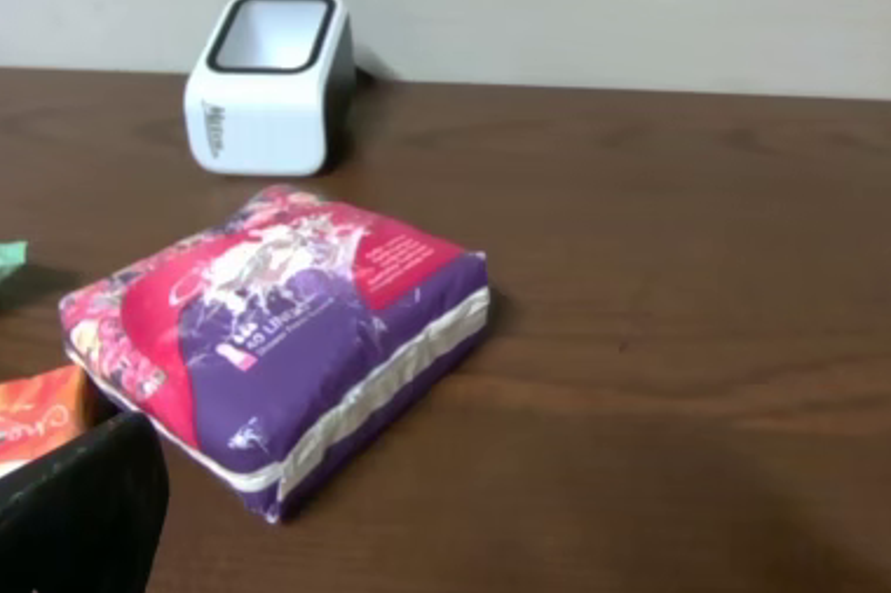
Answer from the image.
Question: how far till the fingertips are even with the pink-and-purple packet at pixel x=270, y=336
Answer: 153 millimetres

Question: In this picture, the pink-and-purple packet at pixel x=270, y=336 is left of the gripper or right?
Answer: Left

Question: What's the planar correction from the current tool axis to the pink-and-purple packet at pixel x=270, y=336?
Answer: Left 95 millimetres and down 83 millimetres

